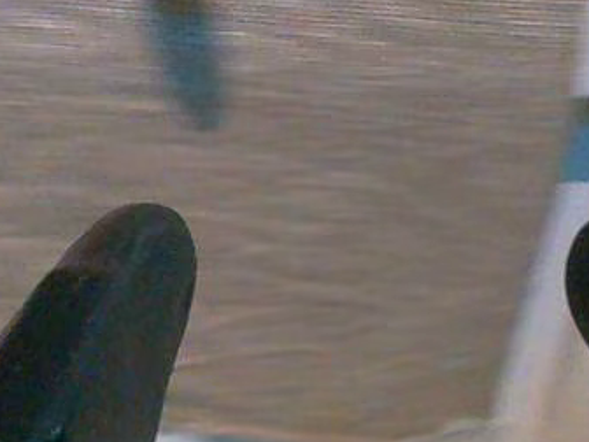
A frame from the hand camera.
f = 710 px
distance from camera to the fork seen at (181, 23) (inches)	8.3
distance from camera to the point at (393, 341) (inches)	10.8
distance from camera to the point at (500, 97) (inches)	8.3
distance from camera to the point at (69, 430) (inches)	2.4
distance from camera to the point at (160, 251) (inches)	3.5
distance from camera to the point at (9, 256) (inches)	10.7
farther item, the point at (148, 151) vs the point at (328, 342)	point at (328, 342)
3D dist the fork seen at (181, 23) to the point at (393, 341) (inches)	5.6
